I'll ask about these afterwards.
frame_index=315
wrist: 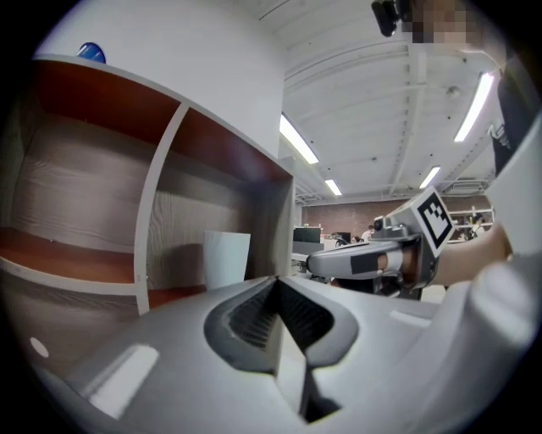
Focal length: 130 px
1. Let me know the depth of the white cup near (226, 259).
17.4 cm
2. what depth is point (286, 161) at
31.9 cm
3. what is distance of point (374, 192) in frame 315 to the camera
368.0 cm
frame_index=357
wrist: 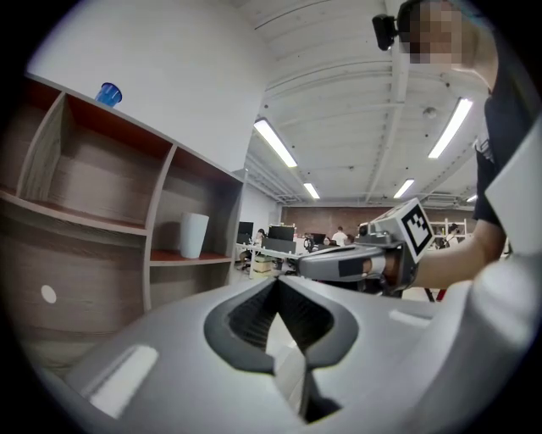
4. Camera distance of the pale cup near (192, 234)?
31.0 cm
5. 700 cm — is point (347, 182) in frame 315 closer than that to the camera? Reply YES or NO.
YES
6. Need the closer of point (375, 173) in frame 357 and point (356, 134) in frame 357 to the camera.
point (356, 134) in frame 357
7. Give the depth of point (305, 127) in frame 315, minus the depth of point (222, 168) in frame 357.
150.1 cm
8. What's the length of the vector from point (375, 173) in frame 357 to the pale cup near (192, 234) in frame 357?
371.8 cm
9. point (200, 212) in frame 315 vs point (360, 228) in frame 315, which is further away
point (360, 228) in frame 315
